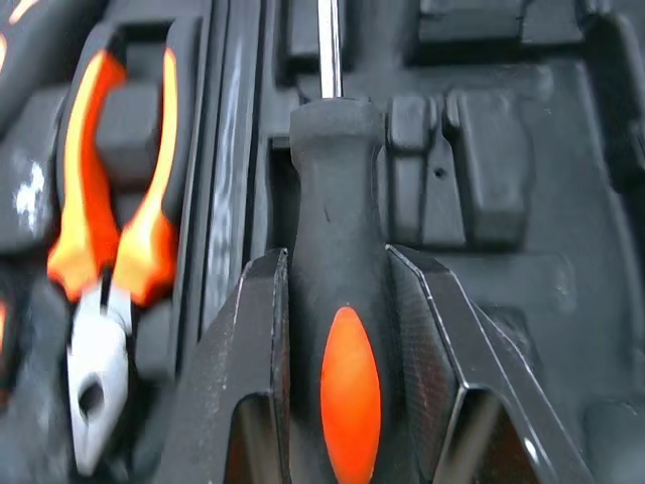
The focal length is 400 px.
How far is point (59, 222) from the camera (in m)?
0.141
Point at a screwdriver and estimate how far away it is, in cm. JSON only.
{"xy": [346, 367], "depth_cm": 7.0}
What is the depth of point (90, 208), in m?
0.137
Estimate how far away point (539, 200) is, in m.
0.127
